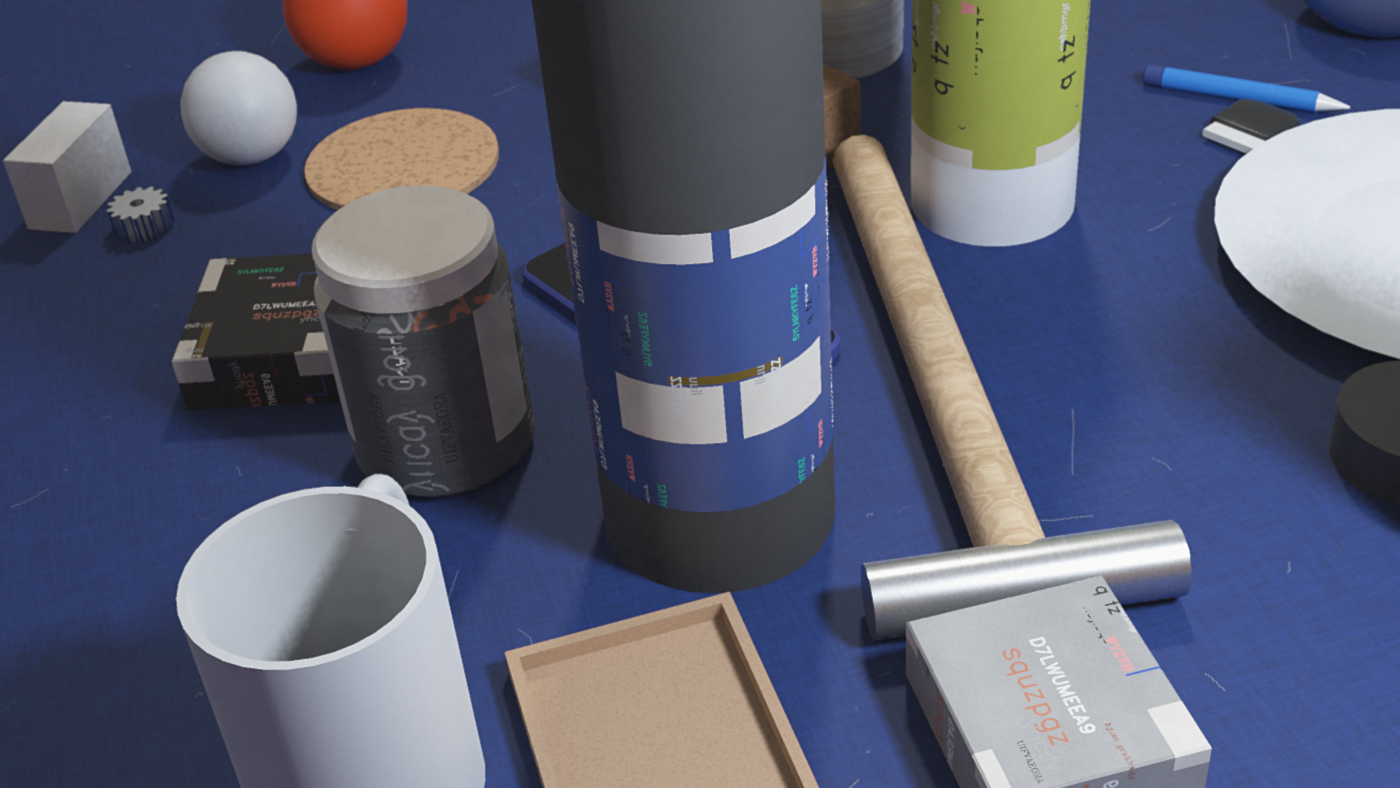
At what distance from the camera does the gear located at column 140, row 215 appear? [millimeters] About 839 millimetres
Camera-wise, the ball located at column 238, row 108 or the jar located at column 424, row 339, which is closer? The jar
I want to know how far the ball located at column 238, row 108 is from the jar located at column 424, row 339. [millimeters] About 286 millimetres
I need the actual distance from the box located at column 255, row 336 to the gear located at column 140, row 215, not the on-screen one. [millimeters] About 149 millimetres
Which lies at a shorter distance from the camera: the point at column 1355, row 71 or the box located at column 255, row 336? The box located at column 255, row 336
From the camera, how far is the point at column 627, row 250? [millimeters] About 546 millimetres
